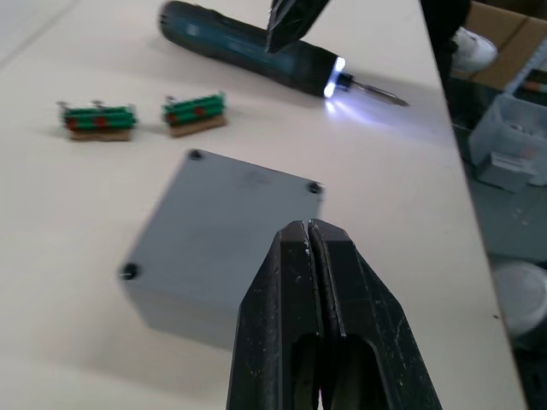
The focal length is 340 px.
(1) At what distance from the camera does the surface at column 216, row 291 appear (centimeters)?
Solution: around 12.8 centimeters
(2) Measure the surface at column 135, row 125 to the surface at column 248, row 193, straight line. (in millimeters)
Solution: around 142 millimeters
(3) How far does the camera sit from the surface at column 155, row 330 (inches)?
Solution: around 6.7 inches
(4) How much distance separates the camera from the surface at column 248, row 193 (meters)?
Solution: around 0.163 meters
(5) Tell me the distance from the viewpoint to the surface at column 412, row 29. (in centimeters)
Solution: around 41.5 centimeters
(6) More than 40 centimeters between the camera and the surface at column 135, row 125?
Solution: no
